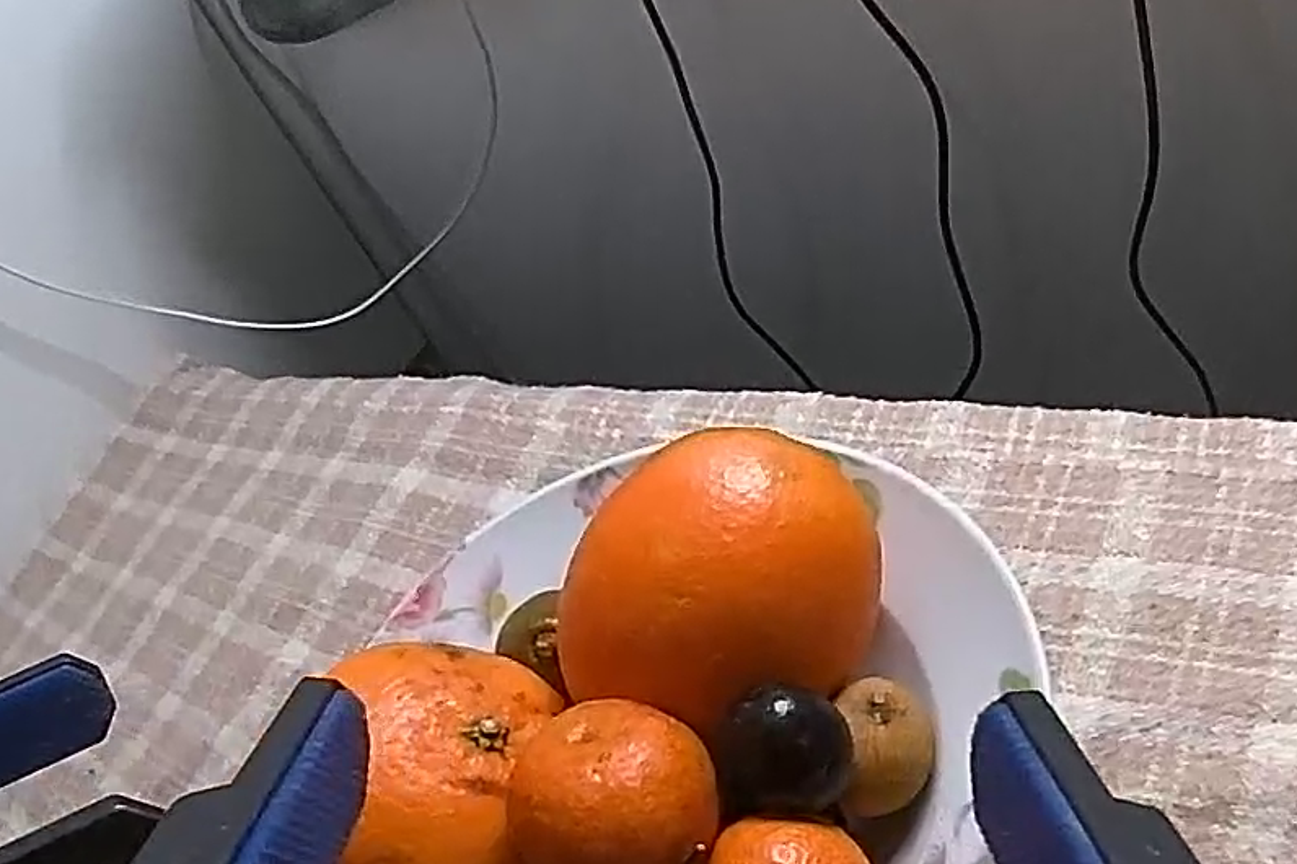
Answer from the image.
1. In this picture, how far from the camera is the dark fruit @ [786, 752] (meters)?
Approx. 0.168 m
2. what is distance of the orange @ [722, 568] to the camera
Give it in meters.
Approx. 0.186 m
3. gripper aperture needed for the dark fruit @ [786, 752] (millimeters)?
Approx. 24 mm
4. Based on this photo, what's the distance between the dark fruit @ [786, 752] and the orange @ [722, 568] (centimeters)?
Approx. 3.7 cm
